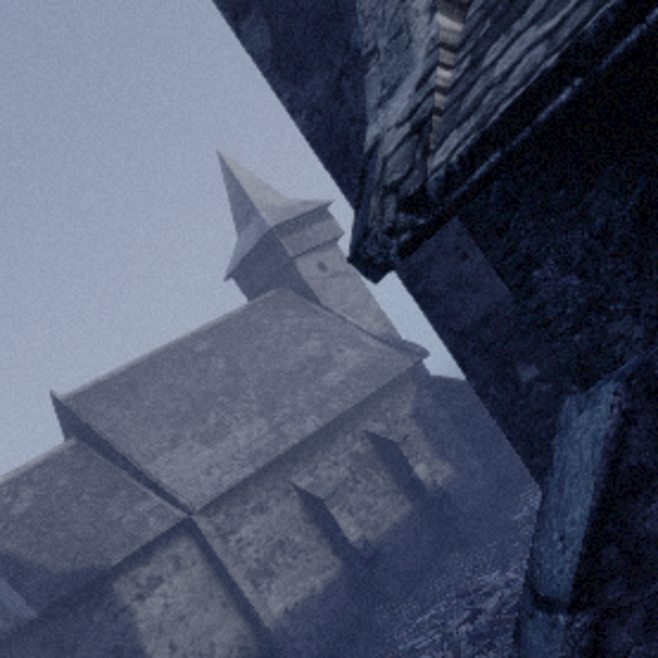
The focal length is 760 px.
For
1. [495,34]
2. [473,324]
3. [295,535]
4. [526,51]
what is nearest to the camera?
[526,51]

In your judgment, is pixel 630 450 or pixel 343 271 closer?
pixel 630 450

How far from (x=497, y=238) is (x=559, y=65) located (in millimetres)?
1154

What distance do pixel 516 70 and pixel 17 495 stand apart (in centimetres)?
2525

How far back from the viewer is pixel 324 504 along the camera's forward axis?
26022mm

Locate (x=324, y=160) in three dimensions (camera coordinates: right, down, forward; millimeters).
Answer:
(-101, -1376, 7169)

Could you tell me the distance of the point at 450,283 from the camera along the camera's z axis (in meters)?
6.73

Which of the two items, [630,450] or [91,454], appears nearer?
[630,450]

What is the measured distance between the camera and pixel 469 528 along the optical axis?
2876cm

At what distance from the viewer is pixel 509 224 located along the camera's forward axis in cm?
347

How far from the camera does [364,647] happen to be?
24093 mm

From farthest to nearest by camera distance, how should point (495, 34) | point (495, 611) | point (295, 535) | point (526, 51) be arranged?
point (295, 535)
point (495, 611)
point (495, 34)
point (526, 51)

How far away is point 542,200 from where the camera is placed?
132 inches

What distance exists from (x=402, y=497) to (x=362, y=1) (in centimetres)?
2682

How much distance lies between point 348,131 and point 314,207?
98.8ft

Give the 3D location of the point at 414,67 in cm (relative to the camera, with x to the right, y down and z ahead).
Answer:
(30, -97, 336)

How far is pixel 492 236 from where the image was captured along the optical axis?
3536mm

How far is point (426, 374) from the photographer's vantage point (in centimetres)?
3325

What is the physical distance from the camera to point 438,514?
28857 mm

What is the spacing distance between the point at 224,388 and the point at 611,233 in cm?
2702

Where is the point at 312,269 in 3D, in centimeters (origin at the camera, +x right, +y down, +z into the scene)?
(-97, -232, 3592)

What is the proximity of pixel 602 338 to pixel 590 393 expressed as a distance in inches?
8.9

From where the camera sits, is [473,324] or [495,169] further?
[473,324]
